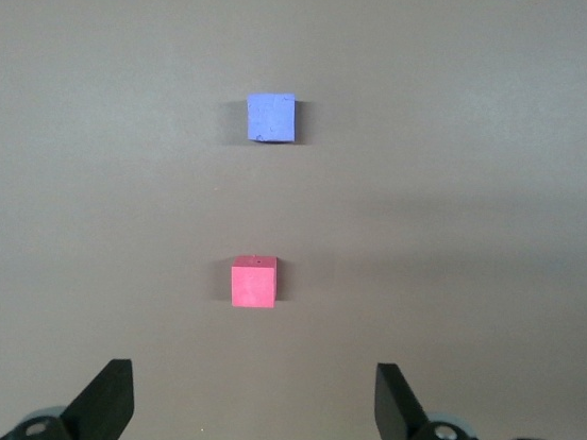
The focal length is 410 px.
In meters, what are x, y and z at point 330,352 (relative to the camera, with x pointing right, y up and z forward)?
(0.058, -0.209, 0.647)

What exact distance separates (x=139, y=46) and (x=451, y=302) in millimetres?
591

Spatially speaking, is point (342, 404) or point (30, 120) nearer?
point (30, 120)

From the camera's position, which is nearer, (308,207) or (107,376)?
(107,376)

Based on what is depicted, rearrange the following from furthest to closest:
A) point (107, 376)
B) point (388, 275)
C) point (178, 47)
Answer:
point (388, 275)
point (178, 47)
point (107, 376)

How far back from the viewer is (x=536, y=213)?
2.007ft

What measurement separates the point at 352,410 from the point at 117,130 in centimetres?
56.9

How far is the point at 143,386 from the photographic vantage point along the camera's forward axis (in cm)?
65.8

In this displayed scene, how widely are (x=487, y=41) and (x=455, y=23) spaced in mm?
51

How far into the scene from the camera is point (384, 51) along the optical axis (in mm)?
575

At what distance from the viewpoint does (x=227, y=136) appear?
59.5 centimetres

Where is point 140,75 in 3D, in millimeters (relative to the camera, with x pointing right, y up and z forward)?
(-216, 204, 580)

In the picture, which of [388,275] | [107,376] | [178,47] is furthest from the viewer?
[388,275]

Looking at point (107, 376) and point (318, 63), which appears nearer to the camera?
point (107, 376)

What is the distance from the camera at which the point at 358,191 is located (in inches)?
23.91

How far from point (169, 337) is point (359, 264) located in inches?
12.64

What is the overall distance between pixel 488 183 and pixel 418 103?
0.15 metres

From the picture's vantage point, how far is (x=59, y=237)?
618mm

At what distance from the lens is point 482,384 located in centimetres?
65.4

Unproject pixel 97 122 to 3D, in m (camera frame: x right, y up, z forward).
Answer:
(-0.285, 0.141, 0.591)

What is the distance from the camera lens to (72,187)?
60.6 centimetres

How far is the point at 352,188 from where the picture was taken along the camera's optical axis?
60.6 centimetres

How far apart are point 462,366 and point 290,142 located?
439 millimetres
